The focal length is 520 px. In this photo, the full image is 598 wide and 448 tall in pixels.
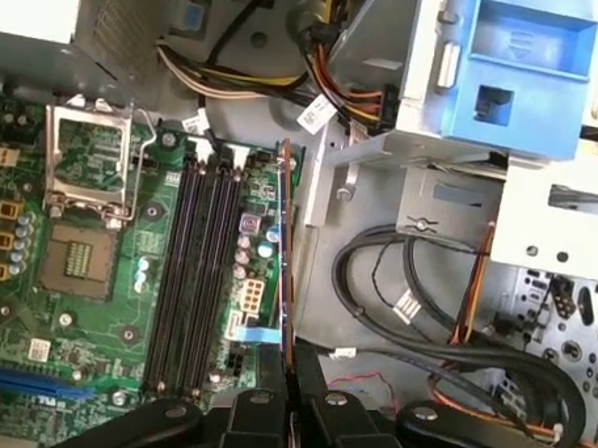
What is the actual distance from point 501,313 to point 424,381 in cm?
6.5

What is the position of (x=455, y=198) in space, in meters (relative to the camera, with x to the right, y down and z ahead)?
(0.080, -0.013, 0.274)

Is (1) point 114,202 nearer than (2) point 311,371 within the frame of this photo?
No

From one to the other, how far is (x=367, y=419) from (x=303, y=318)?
0.221m

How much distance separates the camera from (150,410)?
0.106 m

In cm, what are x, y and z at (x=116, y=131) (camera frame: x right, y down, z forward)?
(-10.7, -5.4, 29.4)

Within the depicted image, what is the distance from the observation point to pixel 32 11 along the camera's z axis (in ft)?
0.499

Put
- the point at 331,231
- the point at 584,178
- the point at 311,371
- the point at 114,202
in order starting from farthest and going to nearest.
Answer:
the point at 331,231 → the point at 114,202 → the point at 584,178 → the point at 311,371

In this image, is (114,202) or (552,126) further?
(114,202)

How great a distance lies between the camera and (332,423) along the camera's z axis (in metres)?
0.107

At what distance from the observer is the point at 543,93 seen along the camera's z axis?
15.9cm

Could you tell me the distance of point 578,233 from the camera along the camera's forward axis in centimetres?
17.3

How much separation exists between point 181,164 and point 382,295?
0.482 ft

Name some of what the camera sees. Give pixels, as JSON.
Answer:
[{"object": "ram", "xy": [285, 262]}, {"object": "loose black cables", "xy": [408, 301]}]

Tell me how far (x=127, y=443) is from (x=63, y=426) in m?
0.251

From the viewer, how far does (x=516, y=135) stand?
159 millimetres

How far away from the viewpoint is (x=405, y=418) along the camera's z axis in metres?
0.112

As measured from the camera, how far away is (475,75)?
6.14 inches
